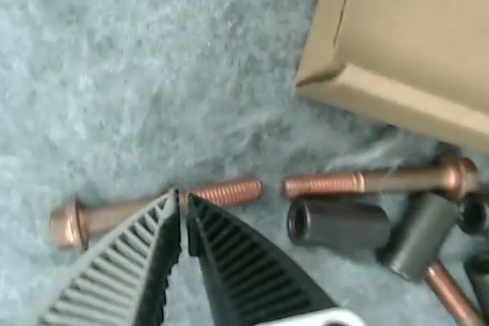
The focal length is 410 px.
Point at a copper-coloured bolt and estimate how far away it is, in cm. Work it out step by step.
Pixel: (453, 177)
Endpoints: (286, 177), (476, 177)
Span in pixels = 476 - 286 = 190 px
Real span ≈ 7.1 cm
Distance = focal length · real span / span in pixels = 410 · 7.1 / 190 = 15.3 cm
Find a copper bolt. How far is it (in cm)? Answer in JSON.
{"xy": [441, 282], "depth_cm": 16.3}
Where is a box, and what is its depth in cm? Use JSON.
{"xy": [409, 47], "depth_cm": 16.1}
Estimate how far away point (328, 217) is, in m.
0.146
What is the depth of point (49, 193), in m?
0.144
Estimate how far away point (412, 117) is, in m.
0.129
